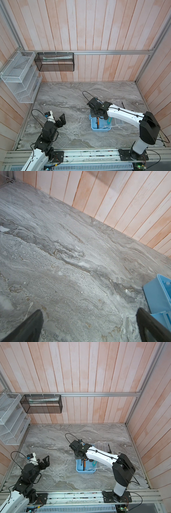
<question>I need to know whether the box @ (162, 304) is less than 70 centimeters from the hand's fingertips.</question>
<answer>Yes.</answer>
